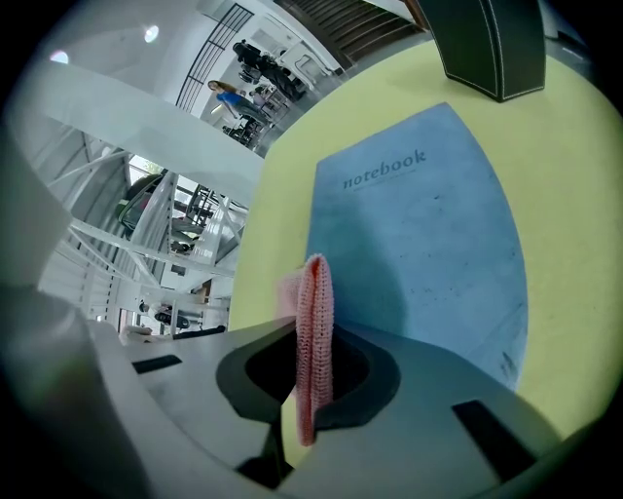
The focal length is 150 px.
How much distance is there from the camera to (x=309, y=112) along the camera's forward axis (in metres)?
0.27

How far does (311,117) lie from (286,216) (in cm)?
24.3

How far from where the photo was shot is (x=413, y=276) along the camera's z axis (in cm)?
7.3

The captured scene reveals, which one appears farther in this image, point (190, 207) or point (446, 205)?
point (190, 207)

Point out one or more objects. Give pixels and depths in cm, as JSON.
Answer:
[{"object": "cover", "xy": [428, 234], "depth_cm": 7.2}, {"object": "pink cloth", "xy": [314, 321], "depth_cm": 8.1}]

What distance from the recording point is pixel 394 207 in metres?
0.09

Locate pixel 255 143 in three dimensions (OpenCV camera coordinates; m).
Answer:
(-1.382, -2.486, 3.030)

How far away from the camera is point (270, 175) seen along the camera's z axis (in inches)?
11.54

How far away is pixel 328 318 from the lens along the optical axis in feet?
0.27

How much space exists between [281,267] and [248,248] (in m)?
0.11

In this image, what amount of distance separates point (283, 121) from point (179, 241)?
9.322 feet

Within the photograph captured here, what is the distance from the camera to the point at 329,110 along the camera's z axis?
0.21 metres

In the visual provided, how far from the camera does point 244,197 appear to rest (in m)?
0.79

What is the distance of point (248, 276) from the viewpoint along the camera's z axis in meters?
0.22

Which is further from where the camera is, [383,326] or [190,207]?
[190,207]

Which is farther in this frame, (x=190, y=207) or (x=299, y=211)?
(x=190, y=207)

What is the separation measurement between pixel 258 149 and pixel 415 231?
3409 mm

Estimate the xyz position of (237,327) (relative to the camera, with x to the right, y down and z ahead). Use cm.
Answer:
(-12.2, 13.1, 20.6)
